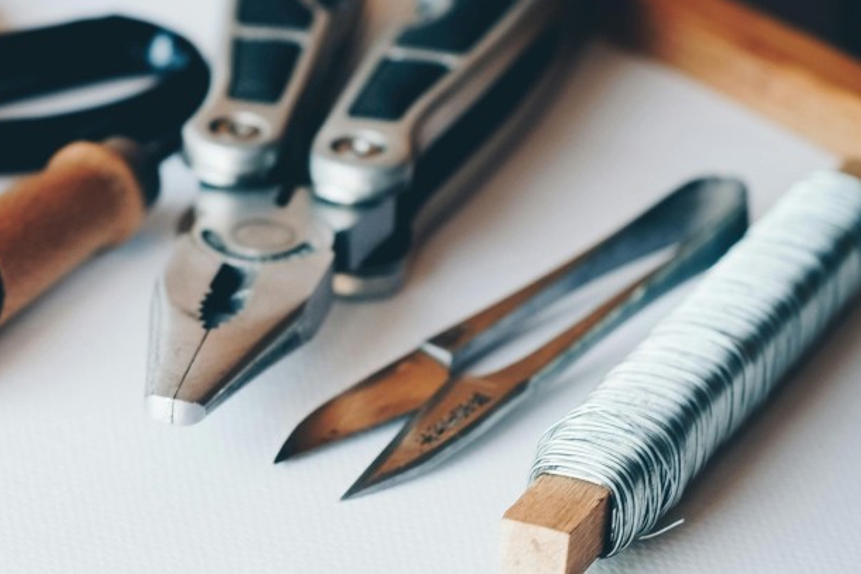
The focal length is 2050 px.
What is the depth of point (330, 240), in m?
0.348
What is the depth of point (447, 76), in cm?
38.0
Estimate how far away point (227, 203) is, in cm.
35.5
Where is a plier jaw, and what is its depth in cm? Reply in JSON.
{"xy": [234, 299], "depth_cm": 33.7}
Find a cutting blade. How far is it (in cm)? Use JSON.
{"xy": [438, 430], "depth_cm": 32.7}
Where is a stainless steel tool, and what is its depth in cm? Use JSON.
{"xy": [492, 326], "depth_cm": 34.6}
